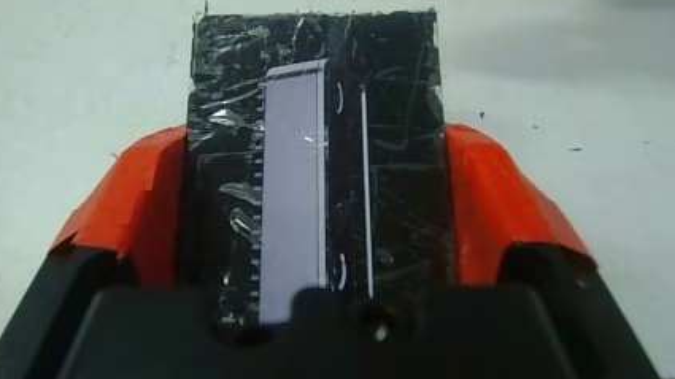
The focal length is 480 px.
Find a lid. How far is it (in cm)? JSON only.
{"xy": [312, 157], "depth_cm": 10.7}
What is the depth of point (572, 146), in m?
0.168
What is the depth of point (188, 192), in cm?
10.8
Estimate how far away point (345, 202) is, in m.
0.103
